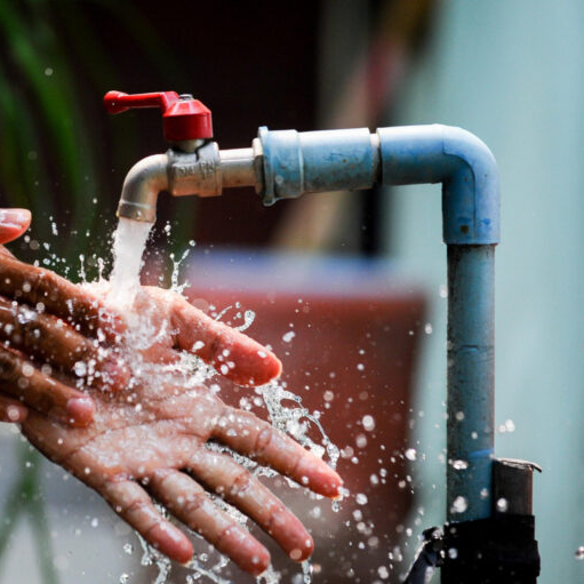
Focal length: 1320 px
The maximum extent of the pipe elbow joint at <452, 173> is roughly 76 mm.
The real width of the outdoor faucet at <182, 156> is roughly 83 mm.
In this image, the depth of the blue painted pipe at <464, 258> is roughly 652 mm.
